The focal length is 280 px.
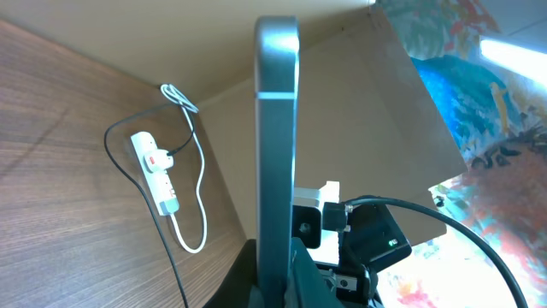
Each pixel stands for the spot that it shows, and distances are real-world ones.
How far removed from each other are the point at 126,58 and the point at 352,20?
28.50 inches

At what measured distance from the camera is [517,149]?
80.70 inches

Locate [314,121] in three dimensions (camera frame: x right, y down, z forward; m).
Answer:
(0.143, -0.118, 0.973)

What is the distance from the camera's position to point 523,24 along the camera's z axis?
2075mm

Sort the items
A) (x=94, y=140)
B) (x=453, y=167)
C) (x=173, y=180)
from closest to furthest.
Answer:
(x=94, y=140) → (x=173, y=180) → (x=453, y=167)

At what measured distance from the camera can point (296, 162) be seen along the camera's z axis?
0.98 meters

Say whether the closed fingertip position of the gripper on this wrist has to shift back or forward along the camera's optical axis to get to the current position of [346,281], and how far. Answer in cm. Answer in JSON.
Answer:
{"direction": "forward", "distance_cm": 12.6}

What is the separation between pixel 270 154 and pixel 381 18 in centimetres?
105.7

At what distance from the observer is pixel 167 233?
0.63 metres

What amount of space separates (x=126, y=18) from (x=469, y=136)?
7.906ft

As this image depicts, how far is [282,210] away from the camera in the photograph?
0.220 feet

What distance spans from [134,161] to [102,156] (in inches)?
3.39

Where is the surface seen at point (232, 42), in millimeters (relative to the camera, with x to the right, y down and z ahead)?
(-121, -330, 813)

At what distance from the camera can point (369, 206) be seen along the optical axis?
28.1 cm

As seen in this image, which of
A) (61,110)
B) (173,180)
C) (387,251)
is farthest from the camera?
(173,180)

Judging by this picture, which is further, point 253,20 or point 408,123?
point 408,123

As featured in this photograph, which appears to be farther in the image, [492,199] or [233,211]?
[492,199]

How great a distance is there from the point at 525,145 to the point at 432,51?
3.233 ft

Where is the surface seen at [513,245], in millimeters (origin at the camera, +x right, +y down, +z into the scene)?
(1771, 669, 2028)

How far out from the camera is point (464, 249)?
213.7cm

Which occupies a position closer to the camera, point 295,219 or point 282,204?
point 282,204

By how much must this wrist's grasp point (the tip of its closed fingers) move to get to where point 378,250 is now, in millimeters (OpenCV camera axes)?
(104, 61, 177)

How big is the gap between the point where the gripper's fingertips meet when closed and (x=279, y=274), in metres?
0.03

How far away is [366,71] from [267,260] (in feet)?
3.21

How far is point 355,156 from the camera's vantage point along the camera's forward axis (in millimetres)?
937

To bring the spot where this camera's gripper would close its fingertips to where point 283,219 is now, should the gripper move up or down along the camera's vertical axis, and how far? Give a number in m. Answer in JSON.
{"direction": "up", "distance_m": 0.018}

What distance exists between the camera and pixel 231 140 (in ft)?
3.45
